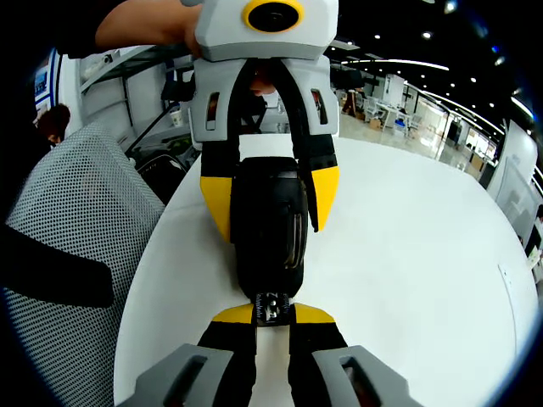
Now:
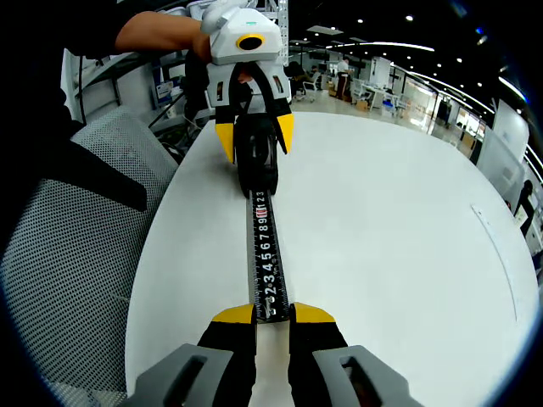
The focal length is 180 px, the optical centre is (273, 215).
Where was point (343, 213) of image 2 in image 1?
[382, 323]
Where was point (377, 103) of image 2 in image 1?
[390, 123]
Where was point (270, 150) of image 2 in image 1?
[294, 237]
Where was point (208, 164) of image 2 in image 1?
[199, 218]
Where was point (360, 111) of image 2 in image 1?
[372, 130]
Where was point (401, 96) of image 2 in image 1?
[414, 116]
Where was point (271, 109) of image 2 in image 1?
[303, 154]
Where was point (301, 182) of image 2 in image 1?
[332, 270]
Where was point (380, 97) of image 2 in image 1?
[393, 116]
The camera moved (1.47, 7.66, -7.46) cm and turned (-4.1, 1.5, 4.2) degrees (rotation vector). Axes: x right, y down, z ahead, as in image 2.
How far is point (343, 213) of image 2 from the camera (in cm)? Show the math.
In image 1: (382, 323)
Lens distortion: too large to triangulate
Depth by eye: about 19.0 cm
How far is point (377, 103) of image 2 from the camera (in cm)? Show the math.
In image 1: (390, 123)
Lens distortion: too large to triangulate
Depth by eye: about 317.1 cm
